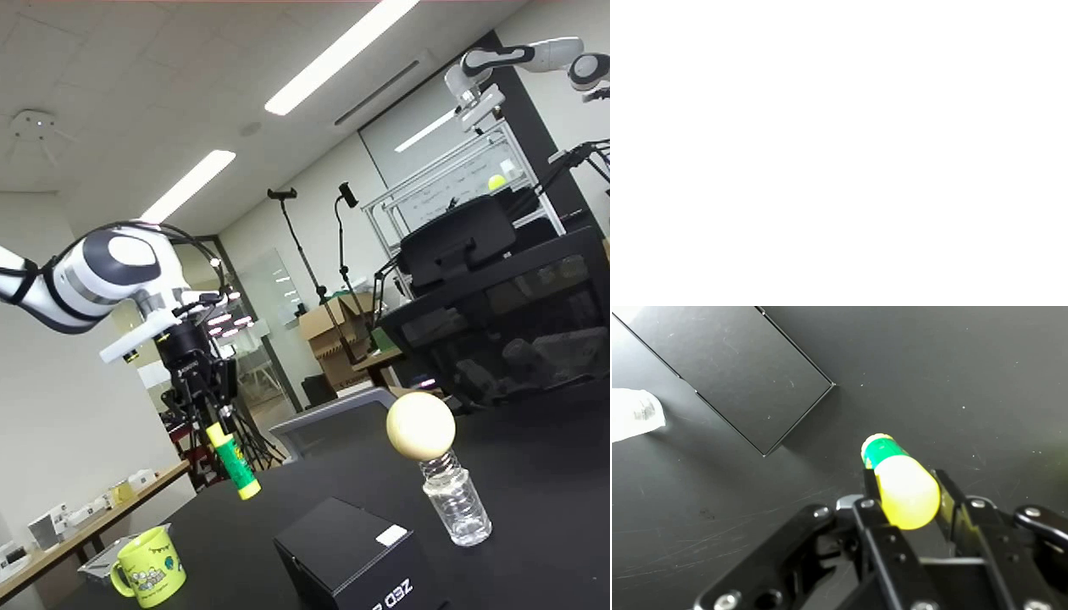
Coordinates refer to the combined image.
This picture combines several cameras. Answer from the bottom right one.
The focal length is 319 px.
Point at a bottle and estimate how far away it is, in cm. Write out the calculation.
Location: (620, 415)
Edges: (616, 388), (616, 442)
Apparent size = 442 - 388 = 54 px
Actual size ≈ 5.7 cm
Depth = focal length × actual size / apparent size = 319 × 5.7 / 54 = 33.7 cm
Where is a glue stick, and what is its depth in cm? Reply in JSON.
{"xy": [906, 492], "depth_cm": 15.3}
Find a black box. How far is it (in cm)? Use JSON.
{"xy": [741, 367], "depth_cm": 29.5}
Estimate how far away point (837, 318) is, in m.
0.356
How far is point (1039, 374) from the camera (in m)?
0.361
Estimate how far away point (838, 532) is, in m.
0.117
